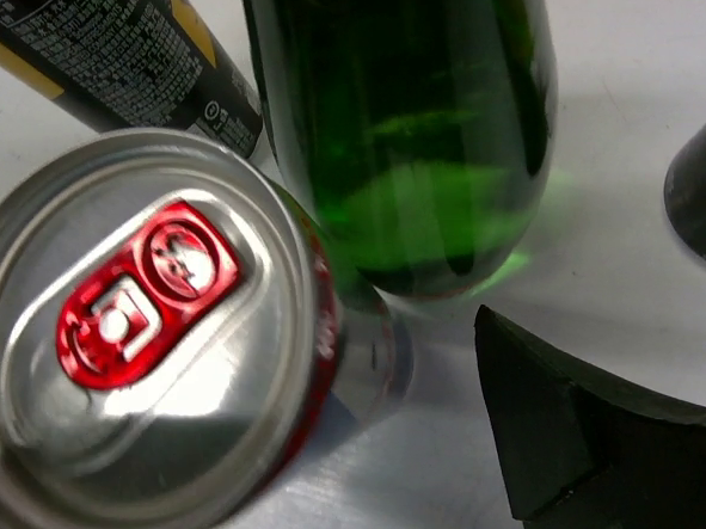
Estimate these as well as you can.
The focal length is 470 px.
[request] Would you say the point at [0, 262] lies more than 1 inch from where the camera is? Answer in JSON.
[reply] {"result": true}
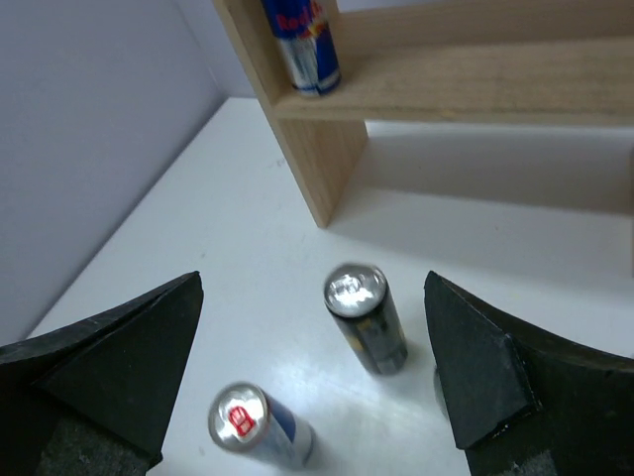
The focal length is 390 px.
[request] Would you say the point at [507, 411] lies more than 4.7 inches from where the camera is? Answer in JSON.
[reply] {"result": false}
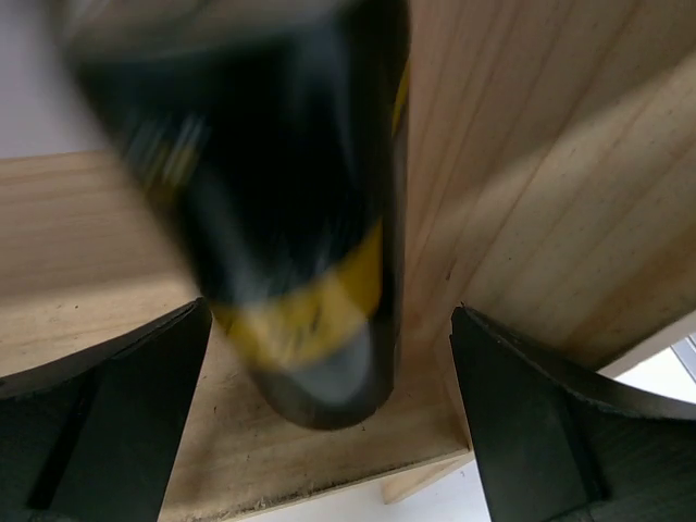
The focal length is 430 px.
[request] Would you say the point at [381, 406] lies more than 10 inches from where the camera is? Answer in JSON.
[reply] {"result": false}
